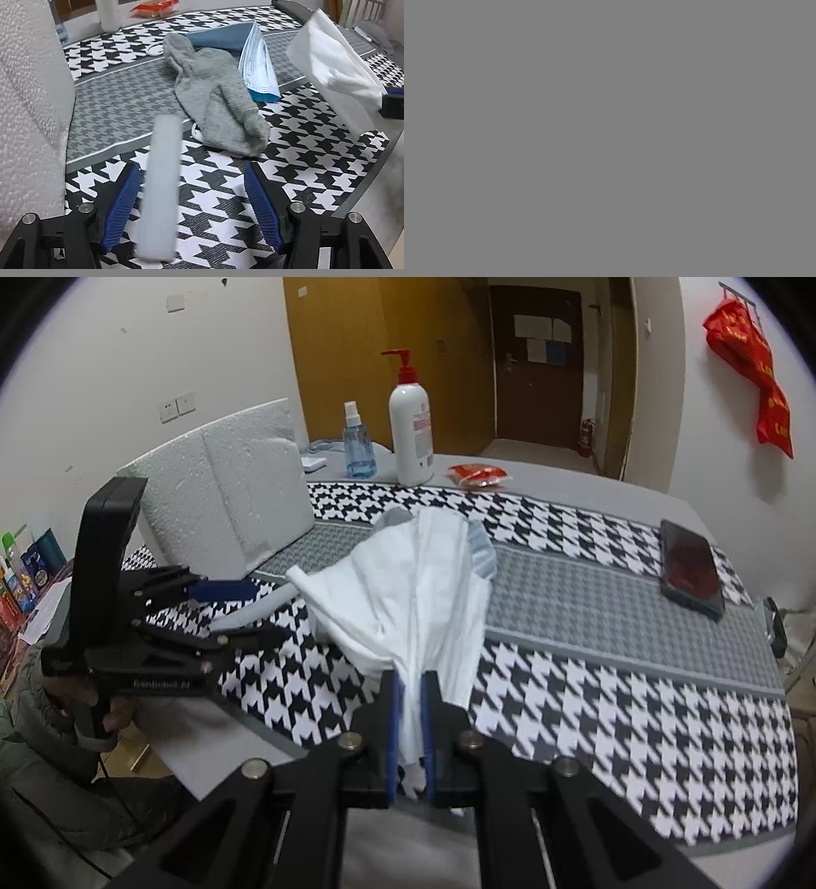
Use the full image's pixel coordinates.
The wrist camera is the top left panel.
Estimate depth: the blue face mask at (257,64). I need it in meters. Roughly 0.198 meters from the viewpoint.
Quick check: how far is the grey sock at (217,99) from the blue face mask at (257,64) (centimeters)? Best guess: 6.6 centimeters.
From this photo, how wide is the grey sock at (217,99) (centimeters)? About 5.7 centimeters across.
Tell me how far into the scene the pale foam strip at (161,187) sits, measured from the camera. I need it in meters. Looks like 0.129 meters.
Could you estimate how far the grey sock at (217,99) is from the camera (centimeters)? About 16.6 centimeters.
